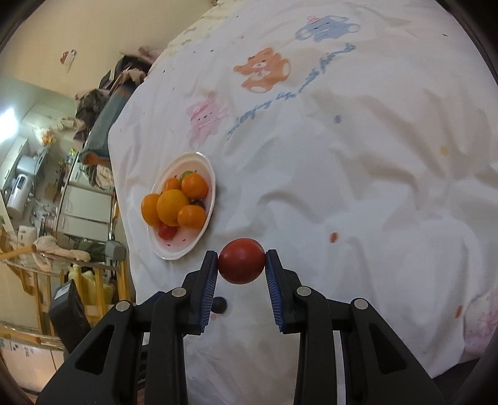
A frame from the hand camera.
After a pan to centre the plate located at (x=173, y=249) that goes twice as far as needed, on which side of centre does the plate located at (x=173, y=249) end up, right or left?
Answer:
right
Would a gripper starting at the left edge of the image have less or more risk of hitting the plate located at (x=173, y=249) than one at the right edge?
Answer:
more
